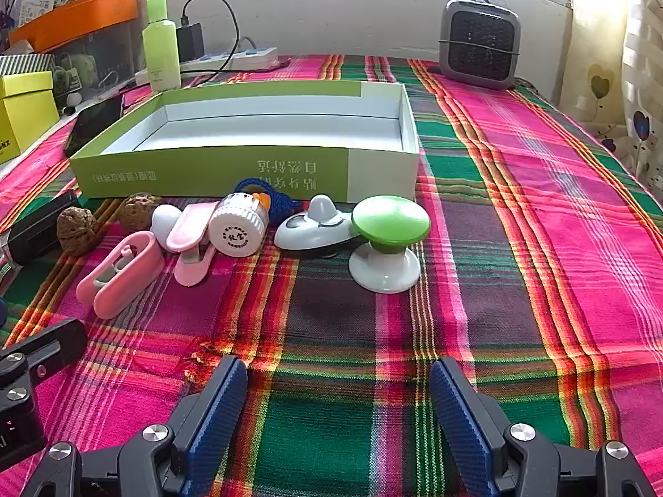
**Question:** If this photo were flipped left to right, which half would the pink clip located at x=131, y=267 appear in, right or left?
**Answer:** Right

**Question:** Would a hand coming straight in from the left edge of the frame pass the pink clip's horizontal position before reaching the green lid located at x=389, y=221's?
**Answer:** Yes

